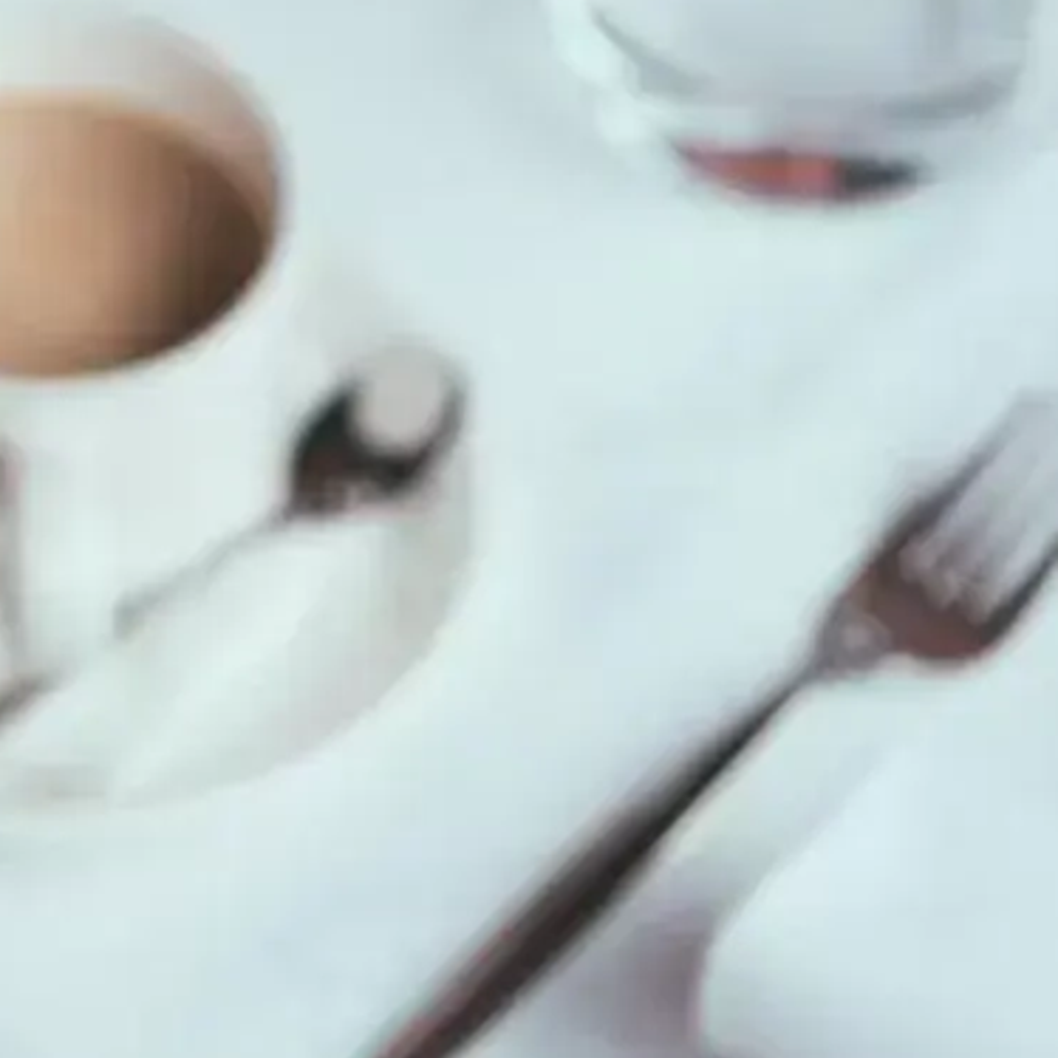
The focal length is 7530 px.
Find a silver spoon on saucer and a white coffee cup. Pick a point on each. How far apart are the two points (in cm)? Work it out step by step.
Silver spoon on saucer: pixel (318, 490), depth ≈ 107.4 cm
White coffee cup: pixel (4, 434), depth ≈ 103.5 cm
Difference in the image plane ≈ 4.8 cm
Depth difference = 107.4 - 103.5 = 3.9 cm
Total distance = √(difference in the image plane² + depth difference²) = √(4.8² + 3.9²) = 6.2 cm
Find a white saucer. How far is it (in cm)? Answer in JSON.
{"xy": [111, 739], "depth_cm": 105.1}
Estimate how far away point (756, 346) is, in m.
1.112
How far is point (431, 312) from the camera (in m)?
1.118
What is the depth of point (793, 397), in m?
1.105
